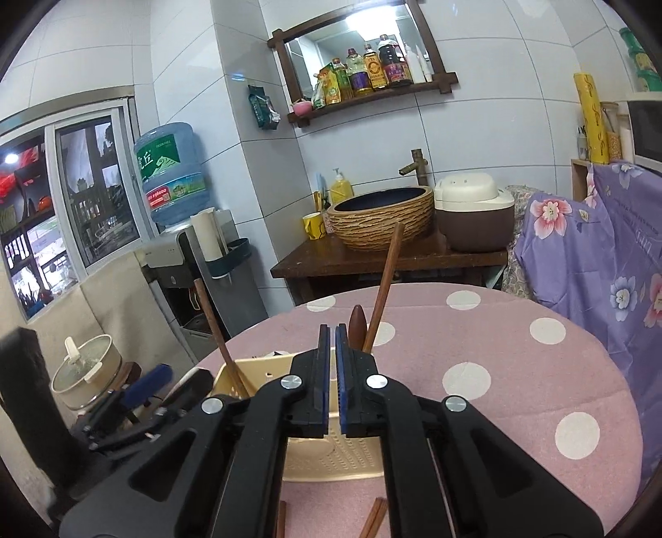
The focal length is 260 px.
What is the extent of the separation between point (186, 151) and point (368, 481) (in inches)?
41.36

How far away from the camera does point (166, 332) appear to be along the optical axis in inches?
37.44

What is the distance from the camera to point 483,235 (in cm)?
56.7

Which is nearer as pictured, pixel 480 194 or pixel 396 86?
pixel 480 194

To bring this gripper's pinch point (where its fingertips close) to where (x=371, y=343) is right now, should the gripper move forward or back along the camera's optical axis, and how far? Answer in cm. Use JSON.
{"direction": "forward", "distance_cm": 5.9}

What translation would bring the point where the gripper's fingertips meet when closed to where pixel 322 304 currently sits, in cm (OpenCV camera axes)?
(-2.1, 5.1, 46.1)

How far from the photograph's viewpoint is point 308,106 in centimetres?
94.8

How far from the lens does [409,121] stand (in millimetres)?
910

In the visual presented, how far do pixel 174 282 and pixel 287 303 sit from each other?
48.2 centimetres

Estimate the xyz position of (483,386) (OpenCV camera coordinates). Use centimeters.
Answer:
(20.3, 16.0, 27.0)

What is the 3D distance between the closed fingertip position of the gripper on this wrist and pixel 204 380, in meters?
0.09

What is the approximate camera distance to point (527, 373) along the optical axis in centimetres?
25.3

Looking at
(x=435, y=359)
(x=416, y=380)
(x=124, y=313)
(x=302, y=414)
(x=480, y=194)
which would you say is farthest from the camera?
(x=124, y=313)

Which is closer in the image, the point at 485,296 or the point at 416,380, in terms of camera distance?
the point at 416,380

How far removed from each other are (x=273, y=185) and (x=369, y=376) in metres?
0.99

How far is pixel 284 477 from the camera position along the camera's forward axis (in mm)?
218

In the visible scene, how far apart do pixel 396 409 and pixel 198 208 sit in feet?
3.24

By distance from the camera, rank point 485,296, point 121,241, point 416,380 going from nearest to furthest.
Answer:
point 416,380 → point 485,296 → point 121,241

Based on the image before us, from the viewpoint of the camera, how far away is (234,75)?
0.74m

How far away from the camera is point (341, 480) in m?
0.21

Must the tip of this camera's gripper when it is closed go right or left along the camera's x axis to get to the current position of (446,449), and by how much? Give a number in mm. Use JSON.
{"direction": "right", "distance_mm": 33}

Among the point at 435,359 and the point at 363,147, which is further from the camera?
the point at 363,147

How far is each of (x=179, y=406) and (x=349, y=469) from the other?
186mm

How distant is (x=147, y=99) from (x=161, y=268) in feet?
2.88

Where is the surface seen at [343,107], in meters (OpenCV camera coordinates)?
(0.052, -0.691, 0.947)

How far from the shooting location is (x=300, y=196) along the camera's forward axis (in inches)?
44.81

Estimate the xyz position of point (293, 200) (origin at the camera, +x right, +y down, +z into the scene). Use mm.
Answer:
(-169, -292, 1086)
